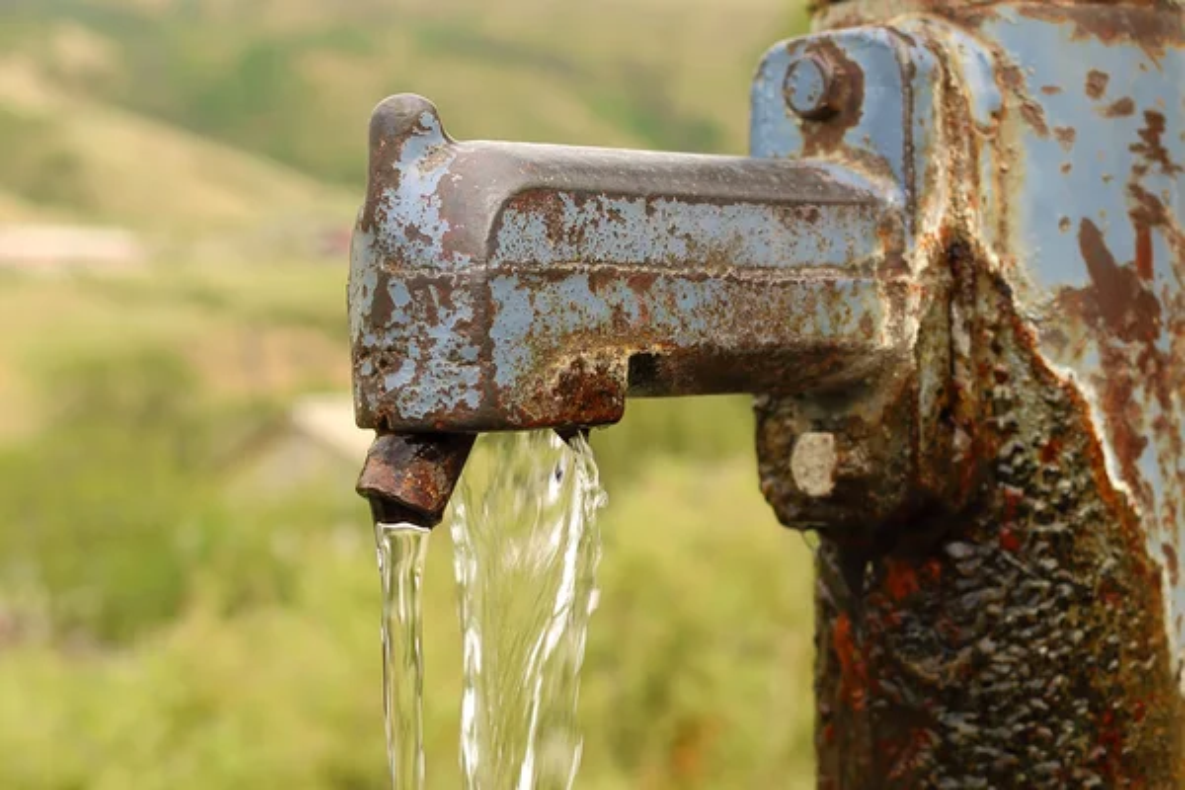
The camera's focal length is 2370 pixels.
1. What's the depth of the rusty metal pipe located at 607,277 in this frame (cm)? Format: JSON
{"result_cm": 78.4}
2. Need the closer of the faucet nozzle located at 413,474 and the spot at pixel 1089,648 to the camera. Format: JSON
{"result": "faucet nozzle located at 413,474"}
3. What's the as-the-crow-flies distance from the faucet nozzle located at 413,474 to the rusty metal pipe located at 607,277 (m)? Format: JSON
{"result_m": 0.092}
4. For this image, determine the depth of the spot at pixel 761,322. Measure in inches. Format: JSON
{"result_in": 32.5}
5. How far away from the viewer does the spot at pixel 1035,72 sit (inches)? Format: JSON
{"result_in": 34.6}
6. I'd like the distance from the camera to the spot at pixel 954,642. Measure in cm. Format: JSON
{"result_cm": 89.8}
